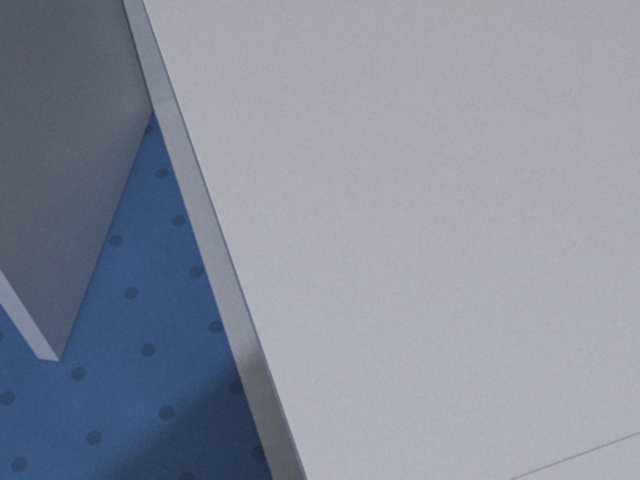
<question>What's the range from the camera to pixel <129, 188>?</question>
<answer>Roughly 61.5 centimeters from the viewpoint.</answer>
<question>How far from the camera would you say pixel <84, 167> is?</question>
<answer>Roughly 53.8 centimeters from the viewpoint.</answer>
<question>Can you tell how far pixel <610, 6> is from the camera?</question>
<answer>The depth is 27.8 centimeters.</answer>
<question>Which is nearer in depth, pixel <441, 450> or pixel <156, 54>?</question>
<answer>Pixel <441, 450> is nearer the lens.</answer>
<question>depth from camera for pixel <604, 391></question>
<answer>Depth: 20.6 centimeters.</answer>
<question>Tell me how far into the scene pixel <140, 22> sits, measured from the camera.</question>
<answer>Approximately 57.5 centimeters.</answer>
<question>If I drew a straight line from pixel <604, 391> to pixel <610, 6>, how long would it be?</question>
<answer>Estimated: 13.5 centimeters.</answer>
